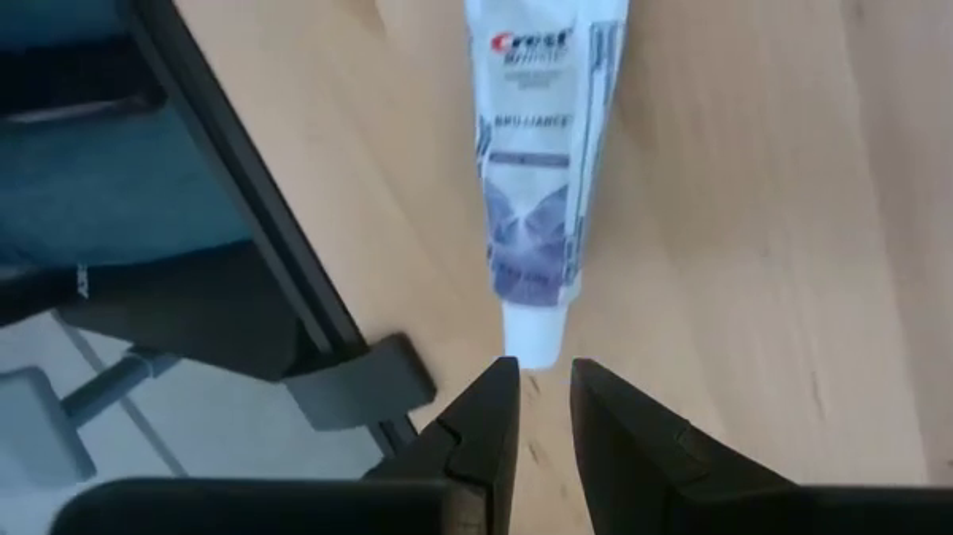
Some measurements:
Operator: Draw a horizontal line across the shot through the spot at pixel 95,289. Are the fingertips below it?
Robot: Yes.
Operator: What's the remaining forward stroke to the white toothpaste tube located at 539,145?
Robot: 0.023 m more.
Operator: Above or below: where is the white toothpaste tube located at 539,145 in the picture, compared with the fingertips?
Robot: The white toothpaste tube located at 539,145 appears above the fingertips in the picture.
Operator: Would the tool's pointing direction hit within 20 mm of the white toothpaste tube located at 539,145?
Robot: no
